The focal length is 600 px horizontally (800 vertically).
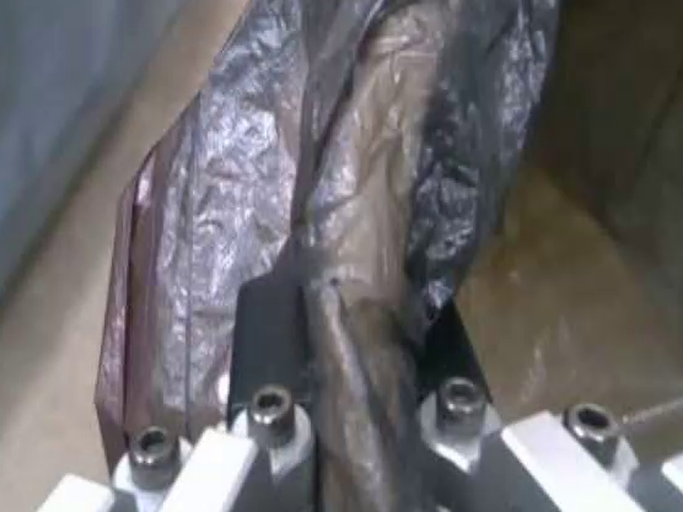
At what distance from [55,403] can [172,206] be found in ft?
1.271

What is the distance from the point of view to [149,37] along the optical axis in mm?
701

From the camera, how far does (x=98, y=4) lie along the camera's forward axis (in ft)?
1.793

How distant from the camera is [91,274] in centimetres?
56.7

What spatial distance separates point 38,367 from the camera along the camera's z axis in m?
0.499

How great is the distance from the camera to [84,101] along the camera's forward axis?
1.757 ft

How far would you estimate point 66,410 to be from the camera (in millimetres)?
478

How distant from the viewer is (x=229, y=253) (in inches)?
5.95

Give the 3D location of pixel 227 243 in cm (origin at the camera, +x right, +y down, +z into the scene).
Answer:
(-2.9, -0.2, 15.2)

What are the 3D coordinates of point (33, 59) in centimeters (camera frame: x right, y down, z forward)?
(-24.9, -11.9, 46.0)

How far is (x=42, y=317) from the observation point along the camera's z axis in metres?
0.528

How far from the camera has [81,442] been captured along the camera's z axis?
18.24 inches

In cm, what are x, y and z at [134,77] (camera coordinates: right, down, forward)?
(-24.3, -15.6, 67.9)
